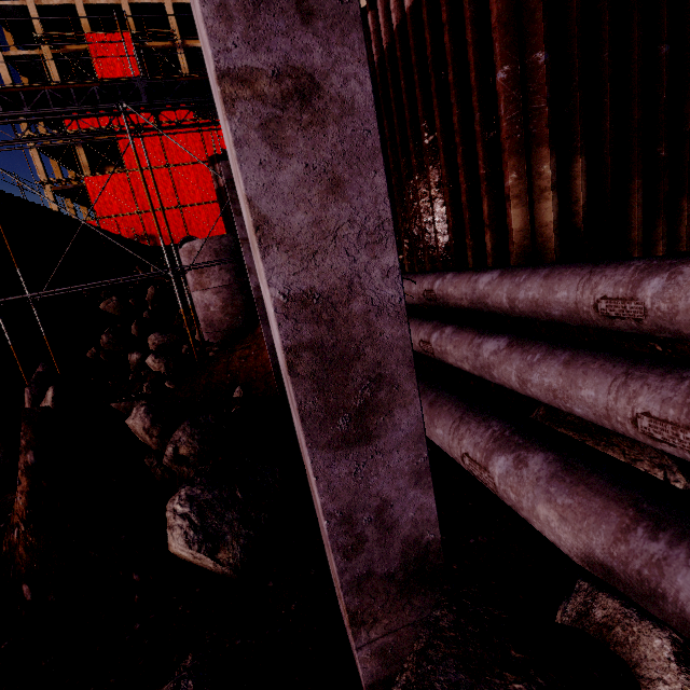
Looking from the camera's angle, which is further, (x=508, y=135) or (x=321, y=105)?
(x=508, y=135)

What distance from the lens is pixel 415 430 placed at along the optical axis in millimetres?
1735

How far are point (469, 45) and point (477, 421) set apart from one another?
5.20 meters

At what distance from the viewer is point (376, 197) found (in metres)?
1.48

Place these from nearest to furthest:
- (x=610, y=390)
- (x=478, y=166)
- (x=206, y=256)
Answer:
1. (x=610, y=390)
2. (x=478, y=166)
3. (x=206, y=256)

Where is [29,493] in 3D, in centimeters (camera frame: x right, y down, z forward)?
(-273, 128, 299)

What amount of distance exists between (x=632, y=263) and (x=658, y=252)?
3.30m

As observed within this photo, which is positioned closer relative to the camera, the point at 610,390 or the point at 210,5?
the point at 210,5

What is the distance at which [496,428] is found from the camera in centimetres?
274

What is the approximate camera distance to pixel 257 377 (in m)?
8.40

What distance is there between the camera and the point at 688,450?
2232 millimetres

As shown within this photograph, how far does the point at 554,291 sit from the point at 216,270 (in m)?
10.4

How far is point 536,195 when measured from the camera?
15.2 ft

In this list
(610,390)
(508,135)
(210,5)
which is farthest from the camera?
(508,135)

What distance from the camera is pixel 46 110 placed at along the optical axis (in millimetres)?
7914

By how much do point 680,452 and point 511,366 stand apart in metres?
1.51

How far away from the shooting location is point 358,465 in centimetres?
168

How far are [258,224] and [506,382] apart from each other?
11.0 feet

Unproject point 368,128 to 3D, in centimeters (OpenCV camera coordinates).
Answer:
(10, -89, 142)

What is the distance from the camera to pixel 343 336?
1.55 metres

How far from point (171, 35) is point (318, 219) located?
48.1 m

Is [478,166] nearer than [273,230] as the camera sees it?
No

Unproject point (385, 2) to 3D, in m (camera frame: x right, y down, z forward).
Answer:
(0.77, -6.55, 6.61)
